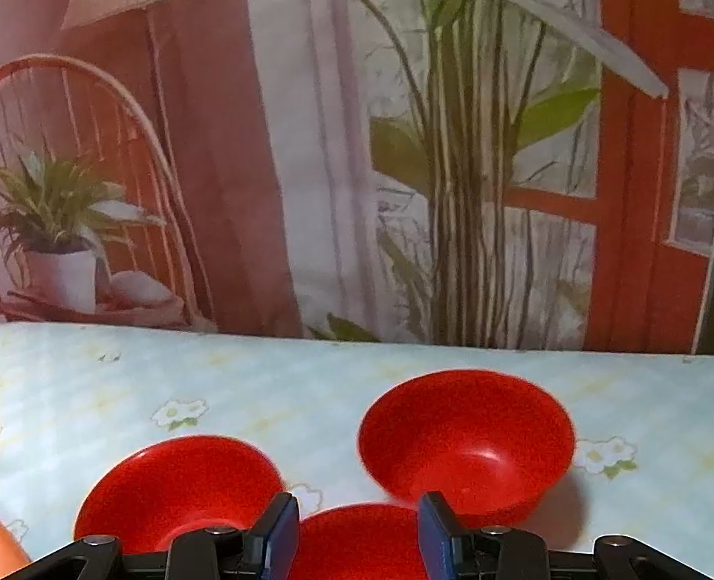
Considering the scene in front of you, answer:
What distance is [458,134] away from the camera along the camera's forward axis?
435 mm

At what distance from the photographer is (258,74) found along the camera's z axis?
18.38 inches

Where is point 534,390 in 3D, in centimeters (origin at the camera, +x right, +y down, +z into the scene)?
(10.5, 5.7, 31.3)

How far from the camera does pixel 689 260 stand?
1.348ft

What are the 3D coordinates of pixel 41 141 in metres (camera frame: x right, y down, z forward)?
(-0.371, -0.190, 0.573)

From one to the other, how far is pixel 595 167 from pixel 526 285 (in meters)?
0.12

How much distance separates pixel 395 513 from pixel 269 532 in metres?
0.16

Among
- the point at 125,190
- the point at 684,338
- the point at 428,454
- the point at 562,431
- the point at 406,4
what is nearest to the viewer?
the point at 562,431

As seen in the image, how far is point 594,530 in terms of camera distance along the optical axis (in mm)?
272

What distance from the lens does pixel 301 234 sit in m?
0.54

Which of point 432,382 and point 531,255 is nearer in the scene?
point 432,382

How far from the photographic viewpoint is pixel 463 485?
315 mm

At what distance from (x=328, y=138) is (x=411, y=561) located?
359 mm

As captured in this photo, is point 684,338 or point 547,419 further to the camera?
point 684,338

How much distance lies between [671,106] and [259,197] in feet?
1.23

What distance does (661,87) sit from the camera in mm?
362

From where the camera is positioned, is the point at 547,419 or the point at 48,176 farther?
the point at 48,176

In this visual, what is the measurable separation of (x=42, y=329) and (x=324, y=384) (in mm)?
386

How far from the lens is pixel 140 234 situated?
23.42 inches

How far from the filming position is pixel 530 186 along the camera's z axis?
0.43m

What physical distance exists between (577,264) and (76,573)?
0.44 meters

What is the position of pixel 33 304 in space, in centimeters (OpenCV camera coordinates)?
(-46.9, 0.7, 71.3)

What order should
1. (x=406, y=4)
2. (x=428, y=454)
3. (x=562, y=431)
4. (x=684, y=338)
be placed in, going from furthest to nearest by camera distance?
(x=684, y=338)
(x=406, y=4)
(x=428, y=454)
(x=562, y=431)
